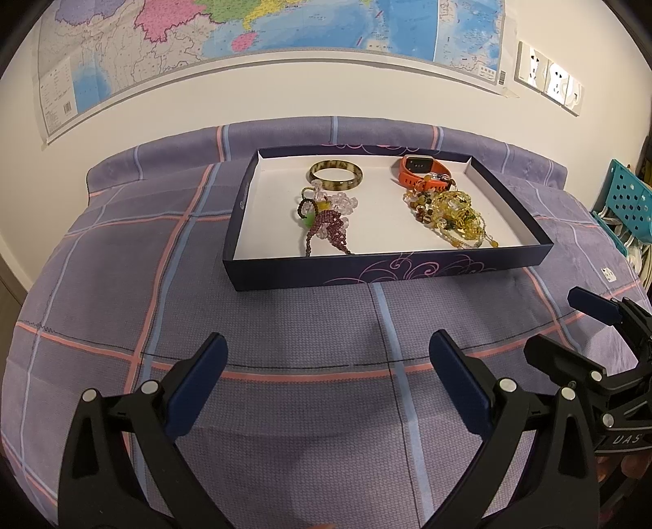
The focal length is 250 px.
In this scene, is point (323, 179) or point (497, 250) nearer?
point (497, 250)

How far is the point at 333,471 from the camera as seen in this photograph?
9.5 centimetres

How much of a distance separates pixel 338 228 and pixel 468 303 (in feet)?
0.40

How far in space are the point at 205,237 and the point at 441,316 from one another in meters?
0.20

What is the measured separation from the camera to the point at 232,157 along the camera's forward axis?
337 mm

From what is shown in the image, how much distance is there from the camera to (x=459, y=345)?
0.14m

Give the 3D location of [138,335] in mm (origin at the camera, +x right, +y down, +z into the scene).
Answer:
(-137, 52, 138)

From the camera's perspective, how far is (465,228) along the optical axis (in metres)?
0.21

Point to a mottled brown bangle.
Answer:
(335,175)

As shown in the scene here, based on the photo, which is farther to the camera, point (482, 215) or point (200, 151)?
point (200, 151)

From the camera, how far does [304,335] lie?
15.1 centimetres

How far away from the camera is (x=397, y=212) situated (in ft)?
0.78

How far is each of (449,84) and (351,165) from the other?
0.786 ft

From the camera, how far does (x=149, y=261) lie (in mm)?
183

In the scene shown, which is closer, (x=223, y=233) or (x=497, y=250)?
(x=497, y=250)

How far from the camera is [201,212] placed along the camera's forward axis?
0.23 metres

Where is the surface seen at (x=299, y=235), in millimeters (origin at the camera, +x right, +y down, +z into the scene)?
(-24, -23, 211)

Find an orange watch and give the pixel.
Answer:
[422,171]

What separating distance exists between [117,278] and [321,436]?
0.21 metres
